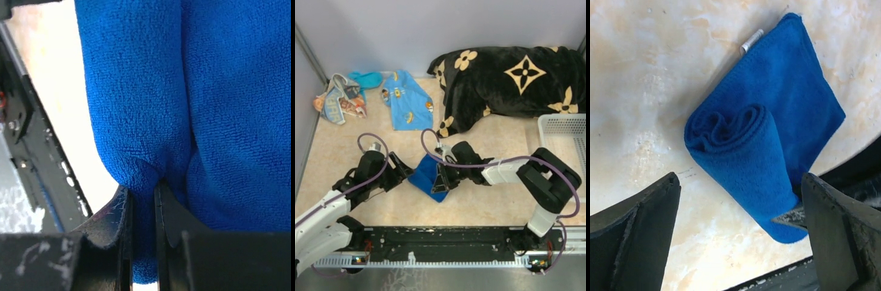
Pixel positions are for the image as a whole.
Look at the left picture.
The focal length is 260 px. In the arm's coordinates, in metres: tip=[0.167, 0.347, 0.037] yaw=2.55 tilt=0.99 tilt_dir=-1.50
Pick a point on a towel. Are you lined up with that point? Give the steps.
Towel: pixel (262, 91)
Spot straight below the gripper: (157, 180)
Gap right in the image ≈ 0.056 m
Gap up in the image ≈ 0.050 m
Image right, in the arm's axes = (cos(yaw), sin(yaw)) = (cos(2.55), sin(2.55)) = (-0.830, 0.558)
Image up, in the arm's axes = (-sin(yaw), cos(yaw)) = (-0.558, -0.830)
Move = gap right · image right + gap up · image up = 0.056 · (-0.830, 0.558) + 0.050 · (-0.558, -0.830) = (-0.074, -0.010) m
New position = tip + move = (0.167, 0.347) + (-0.074, -0.010) = (0.093, 0.337) m
Length of the move = √((-0.074)² + (-0.010)²) = 0.075 m
Lined up (within 0.02 m)? 0.075 ≥ 0.02, so no
